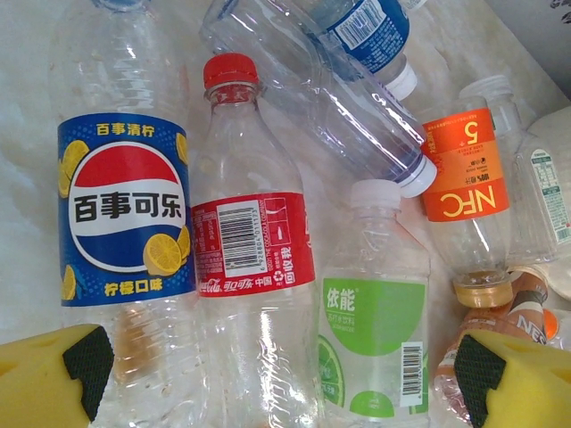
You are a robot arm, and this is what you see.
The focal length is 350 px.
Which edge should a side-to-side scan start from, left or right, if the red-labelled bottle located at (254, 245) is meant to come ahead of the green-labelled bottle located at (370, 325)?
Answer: left
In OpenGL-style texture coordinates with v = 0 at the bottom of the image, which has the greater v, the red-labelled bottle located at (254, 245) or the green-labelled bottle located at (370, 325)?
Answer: the red-labelled bottle
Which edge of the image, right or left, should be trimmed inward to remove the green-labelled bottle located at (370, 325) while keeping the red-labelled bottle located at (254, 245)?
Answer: right
